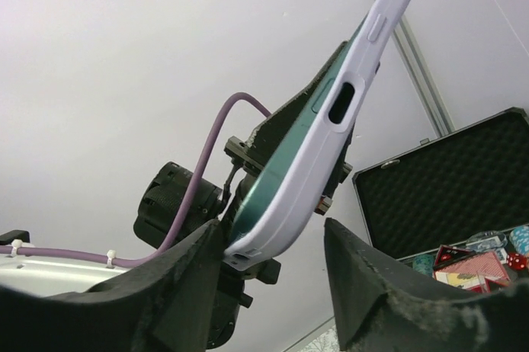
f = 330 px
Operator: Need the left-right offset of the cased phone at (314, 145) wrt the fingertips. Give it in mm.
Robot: right by 13 millimetres
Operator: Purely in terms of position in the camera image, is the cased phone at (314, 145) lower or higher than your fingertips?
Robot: higher
